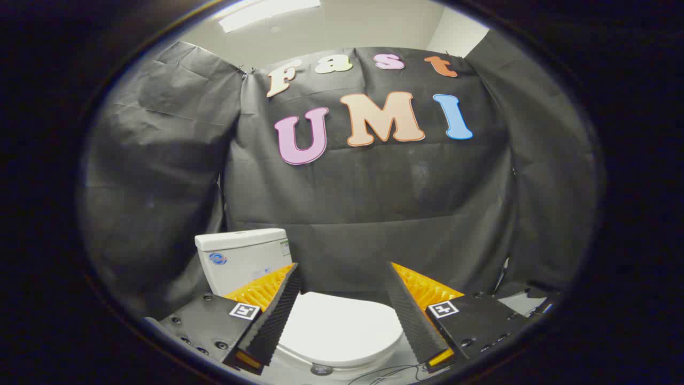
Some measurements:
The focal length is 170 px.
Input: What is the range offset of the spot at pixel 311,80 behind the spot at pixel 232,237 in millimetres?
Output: 329
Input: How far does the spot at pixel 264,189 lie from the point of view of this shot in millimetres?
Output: 842
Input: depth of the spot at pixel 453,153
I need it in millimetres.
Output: 677
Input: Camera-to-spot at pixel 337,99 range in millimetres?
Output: 745
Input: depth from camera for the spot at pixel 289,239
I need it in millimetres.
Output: 811
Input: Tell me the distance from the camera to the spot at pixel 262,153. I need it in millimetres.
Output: 844
